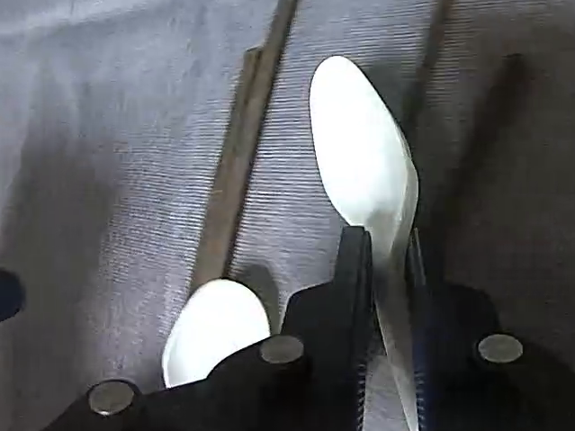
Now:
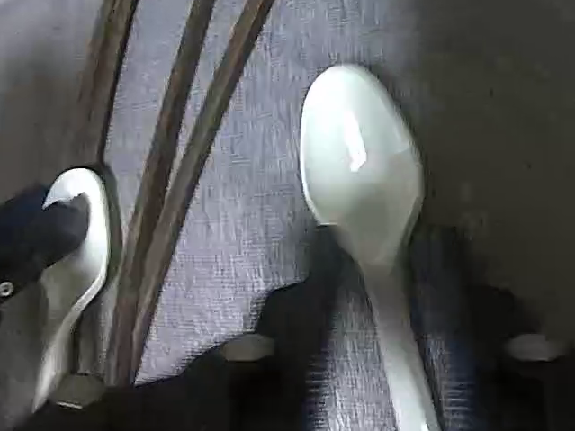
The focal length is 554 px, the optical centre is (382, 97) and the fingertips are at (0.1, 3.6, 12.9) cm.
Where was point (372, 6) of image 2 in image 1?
out of view
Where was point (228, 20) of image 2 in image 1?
[449, 107]
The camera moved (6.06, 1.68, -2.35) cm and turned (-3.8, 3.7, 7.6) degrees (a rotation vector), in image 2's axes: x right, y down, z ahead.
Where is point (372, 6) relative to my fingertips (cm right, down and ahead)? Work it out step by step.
Same point in image 1: out of view, so can't triangulate
Depth ~ 16.0 cm
Right of the camera = (x - centre x) * depth / focal length = (372 - 382) * 16.0 / 554 = -0.3 cm
Down from the camera = (y - centre y) * depth / focal length = (6 - 97) * 16.0 / 554 = -2.6 cm
From the fingertips = (right, down, depth) - fingertips = (-0.3, -2.6, 16.0) - (0.1, 3.6, 12.9) = (-0.4, -6.2, 3.1) cm
Between the fingers? no
